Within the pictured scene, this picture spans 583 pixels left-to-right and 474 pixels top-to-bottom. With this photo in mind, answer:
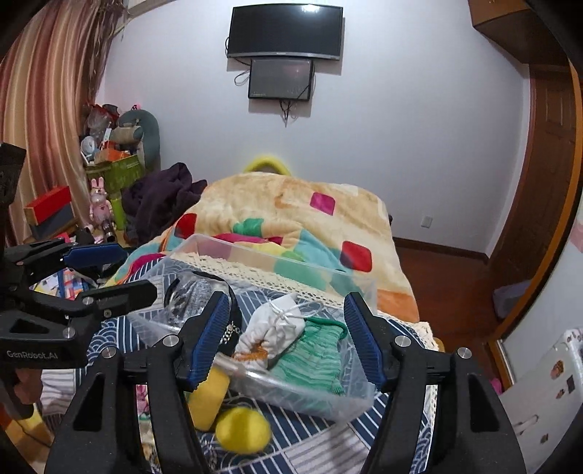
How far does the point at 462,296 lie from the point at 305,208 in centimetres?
138.9

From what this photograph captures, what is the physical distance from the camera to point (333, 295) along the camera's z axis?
1.072 feet

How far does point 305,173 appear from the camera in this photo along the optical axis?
151.0cm

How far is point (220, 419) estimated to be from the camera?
143 mm

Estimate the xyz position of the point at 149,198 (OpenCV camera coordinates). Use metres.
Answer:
(-0.496, -0.161, 0.705)

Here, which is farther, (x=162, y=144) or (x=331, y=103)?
(x=162, y=144)

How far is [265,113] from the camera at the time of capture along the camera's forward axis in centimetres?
132.2

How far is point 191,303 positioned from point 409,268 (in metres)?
1.591

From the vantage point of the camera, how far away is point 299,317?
9.44 inches

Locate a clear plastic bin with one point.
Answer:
[276,386]

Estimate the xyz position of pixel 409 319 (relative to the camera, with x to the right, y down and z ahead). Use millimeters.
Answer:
(261, 162, 403)

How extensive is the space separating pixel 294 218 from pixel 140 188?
696mm

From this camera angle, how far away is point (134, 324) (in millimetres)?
189

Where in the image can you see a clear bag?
(190, 295)

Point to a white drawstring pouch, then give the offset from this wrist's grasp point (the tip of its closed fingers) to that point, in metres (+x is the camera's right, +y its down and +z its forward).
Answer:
(273, 328), offset (-0.012, 0.043, 0.069)

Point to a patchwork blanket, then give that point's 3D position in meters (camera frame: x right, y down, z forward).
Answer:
[291,215], at (0.018, -0.077, 0.649)

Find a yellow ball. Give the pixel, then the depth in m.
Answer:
[242,430], 0.134 m

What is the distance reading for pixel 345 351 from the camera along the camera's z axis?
0.725 feet

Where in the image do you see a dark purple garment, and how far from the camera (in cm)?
(160,197), 68.2 cm

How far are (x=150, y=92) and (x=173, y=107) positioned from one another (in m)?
0.299

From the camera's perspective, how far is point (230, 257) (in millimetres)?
365

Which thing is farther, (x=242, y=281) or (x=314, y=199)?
(x=314, y=199)
